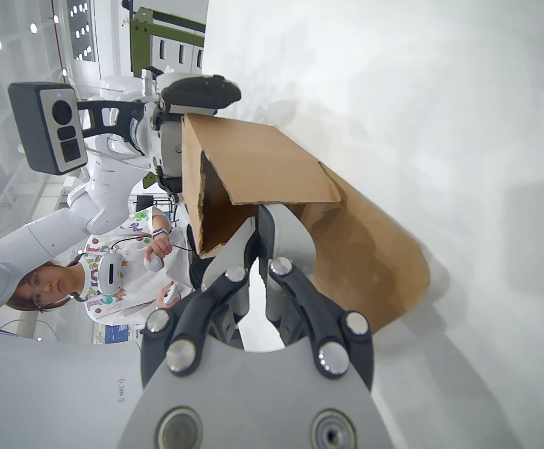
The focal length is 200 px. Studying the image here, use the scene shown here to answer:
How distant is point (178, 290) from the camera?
2.728ft

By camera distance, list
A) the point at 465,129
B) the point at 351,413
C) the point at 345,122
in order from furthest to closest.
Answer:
the point at 345,122 → the point at 465,129 → the point at 351,413

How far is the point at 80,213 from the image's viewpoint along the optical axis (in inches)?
16.83

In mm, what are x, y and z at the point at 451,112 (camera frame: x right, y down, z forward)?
(69, -36, 72)

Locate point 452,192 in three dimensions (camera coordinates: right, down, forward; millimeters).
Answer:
(70, -6, 73)

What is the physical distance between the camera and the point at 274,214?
0.322ft

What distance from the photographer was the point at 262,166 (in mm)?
122

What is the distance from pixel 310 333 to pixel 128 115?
274 mm

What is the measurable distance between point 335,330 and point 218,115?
35.8 centimetres

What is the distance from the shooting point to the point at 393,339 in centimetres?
9.7

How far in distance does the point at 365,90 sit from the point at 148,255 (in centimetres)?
77.2

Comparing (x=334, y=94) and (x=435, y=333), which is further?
(x=334, y=94)

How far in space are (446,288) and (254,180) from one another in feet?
0.329

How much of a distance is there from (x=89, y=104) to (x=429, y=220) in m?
0.285

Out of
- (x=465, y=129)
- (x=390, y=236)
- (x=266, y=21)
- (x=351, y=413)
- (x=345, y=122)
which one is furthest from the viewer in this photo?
(x=266, y=21)

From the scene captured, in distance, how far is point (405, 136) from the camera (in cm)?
8.8

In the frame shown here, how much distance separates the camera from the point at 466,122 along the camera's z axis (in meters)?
0.068

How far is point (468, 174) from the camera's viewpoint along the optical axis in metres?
0.069

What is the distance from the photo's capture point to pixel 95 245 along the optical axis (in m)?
0.776

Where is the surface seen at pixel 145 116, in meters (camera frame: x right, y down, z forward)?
(-0.128, -0.096, 0.205)

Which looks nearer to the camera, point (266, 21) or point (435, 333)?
point (435, 333)

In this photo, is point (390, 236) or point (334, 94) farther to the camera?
point (334, 94)

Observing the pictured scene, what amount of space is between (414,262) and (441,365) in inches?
1.78
